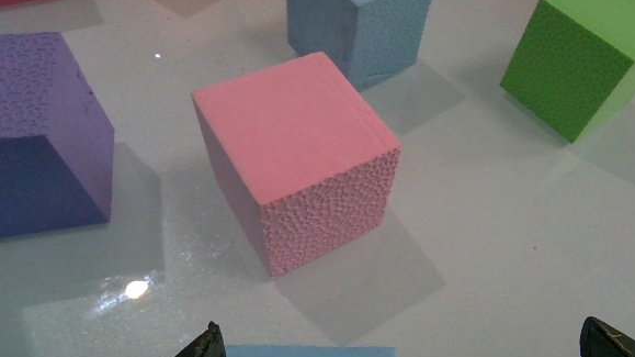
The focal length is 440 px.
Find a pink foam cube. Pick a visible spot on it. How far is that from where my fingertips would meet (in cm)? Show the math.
Where the fingertips would meet: at (389, 323), depth ~ 10.2 cm
Pink foam cube: at (297, 158), depth ~ 15.6 cm
Forward = object depth - fingertip depth = 15.6 - 10.2 = 5.4 cm
Right of the fingertips ~ -2.8 cm
Down from the fingertips ~ -4.7 cm
Distance = sqrt(forward**2 + right**2 + down**2) = sqrt(5.4**2 + (-2.8)**2 + (-4.7)**2) = 7.7 cm
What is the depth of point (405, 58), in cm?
27.1
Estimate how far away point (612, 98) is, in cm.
23.9
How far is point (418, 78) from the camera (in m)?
0.282
